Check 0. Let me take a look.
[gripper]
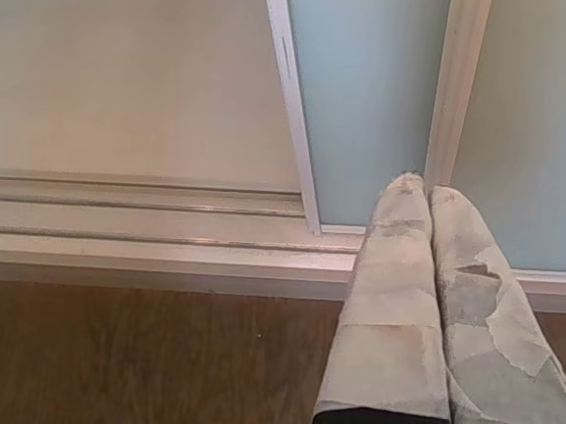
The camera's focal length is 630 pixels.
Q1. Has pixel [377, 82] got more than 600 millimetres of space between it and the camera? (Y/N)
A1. N

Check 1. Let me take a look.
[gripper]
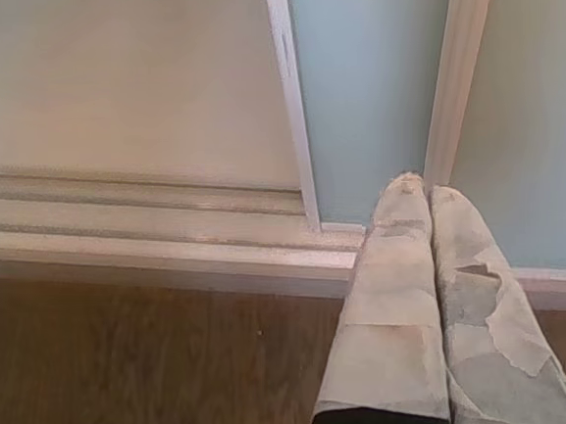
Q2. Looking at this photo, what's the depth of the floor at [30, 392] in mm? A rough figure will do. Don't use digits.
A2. seven hundred forty-five millimetres

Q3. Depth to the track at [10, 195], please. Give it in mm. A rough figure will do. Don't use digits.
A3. seven hundred eighty-four millimetres

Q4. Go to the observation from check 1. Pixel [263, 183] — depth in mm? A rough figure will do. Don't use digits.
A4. seven hundred fifty-two millimetres

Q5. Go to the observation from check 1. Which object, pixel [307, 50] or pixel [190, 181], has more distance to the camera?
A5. pixel [190, 181]

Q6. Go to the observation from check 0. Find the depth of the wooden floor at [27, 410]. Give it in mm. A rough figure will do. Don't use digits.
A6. seven hundred thirty-six millimetres

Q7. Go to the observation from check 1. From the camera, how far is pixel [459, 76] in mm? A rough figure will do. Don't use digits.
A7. three hundred ninety-five millimetres

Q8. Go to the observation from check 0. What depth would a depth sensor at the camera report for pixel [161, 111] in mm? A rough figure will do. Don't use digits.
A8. eight hundred fourteen millimetres

